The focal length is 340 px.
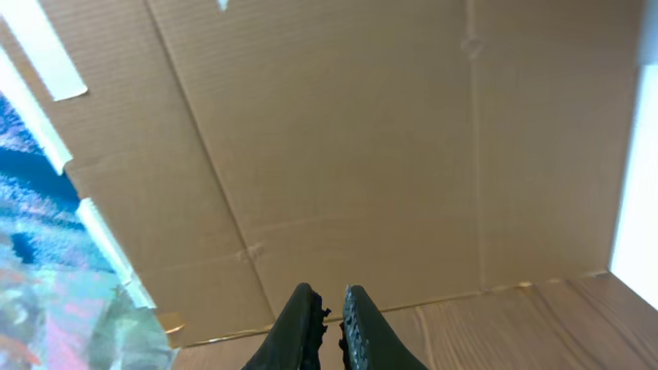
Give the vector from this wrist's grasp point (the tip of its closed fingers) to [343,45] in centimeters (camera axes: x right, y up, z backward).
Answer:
(1.6, 21.1, -32.7)

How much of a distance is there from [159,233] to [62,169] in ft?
0.539

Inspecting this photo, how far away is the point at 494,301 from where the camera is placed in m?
0.573

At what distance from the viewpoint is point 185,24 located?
409 mm

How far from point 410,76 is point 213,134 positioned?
281 mm

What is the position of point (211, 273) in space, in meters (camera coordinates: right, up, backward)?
(-0.206, -0.151, -0.570)

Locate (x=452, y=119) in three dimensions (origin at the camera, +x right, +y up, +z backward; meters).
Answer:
(0.169, 0.092, -0.464)

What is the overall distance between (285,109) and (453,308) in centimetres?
43.8

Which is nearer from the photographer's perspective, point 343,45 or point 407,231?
point 343,45

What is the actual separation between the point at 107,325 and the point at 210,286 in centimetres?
22.8

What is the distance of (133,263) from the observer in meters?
0.557

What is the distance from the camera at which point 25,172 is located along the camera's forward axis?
1.598ft

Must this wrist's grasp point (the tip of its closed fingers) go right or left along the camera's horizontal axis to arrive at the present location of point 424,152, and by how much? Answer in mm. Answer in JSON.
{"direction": "right", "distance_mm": 135}

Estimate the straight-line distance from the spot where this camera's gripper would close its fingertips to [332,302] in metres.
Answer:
0.536

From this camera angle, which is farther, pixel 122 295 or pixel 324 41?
pixel 122 295

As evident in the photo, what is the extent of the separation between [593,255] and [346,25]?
1.816ft

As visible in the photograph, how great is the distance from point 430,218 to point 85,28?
1.759 ft

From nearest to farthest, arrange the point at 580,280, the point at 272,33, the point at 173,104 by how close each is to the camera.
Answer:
the point at 272,33, the point at 173,104, the point at 580,280

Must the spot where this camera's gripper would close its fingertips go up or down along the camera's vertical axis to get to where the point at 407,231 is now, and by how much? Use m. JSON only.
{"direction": "down", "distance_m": 0.041}

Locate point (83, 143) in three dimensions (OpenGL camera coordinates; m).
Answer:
(-0.352, 0.060, -0.469)

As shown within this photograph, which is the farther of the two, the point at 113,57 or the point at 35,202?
the point at 35,202

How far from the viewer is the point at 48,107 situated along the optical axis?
1.466ft

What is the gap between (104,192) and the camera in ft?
1.644

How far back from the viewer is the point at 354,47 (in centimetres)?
42.3

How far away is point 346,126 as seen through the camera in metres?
0.466

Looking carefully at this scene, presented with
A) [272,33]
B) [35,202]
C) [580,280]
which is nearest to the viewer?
[272,33]

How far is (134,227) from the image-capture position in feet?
1.732
